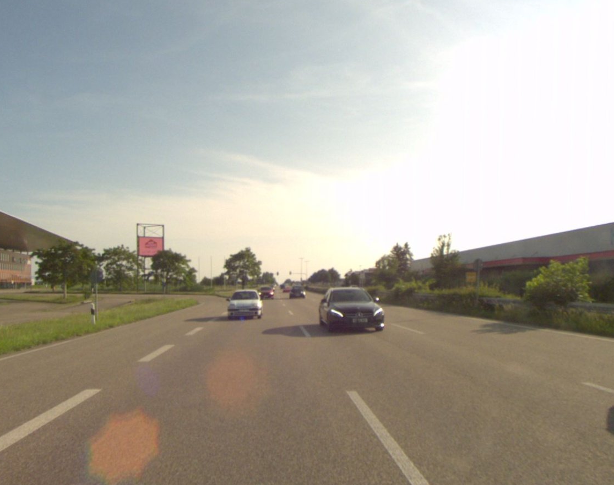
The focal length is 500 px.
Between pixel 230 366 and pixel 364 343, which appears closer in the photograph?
pixel 230 366

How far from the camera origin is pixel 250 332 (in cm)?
1780

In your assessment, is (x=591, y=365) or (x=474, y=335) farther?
(x=474, y=335)

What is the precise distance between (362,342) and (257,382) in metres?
6.21

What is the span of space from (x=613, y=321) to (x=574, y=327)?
7780 millimetres

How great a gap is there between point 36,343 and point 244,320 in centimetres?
1057

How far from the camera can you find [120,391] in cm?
800

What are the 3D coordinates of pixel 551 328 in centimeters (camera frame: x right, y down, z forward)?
(777, 281, 1618)

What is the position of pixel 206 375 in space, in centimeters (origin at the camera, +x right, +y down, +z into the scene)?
(-196, 255, 931)

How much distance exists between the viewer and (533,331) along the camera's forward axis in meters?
15.8

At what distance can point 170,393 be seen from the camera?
7763 millimetres

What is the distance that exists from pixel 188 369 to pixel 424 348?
19.6 feet

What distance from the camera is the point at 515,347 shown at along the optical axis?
1238cm

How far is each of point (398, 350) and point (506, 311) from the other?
434 inches

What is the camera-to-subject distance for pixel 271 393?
7.61 metres

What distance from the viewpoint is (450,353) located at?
11.7 metres

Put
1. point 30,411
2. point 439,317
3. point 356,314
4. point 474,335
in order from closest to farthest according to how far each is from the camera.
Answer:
point 30,411
point 474,335
point 356,314
point 439,317

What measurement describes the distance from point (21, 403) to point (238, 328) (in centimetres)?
1195

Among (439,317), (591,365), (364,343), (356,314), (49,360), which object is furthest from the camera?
(439,317)

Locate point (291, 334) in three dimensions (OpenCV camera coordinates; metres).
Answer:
(-0.56, 3.11, 16.55)

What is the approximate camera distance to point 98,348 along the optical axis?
45.7 ft

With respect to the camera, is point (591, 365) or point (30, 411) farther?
point (591, 365)

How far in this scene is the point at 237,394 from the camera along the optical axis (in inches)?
299
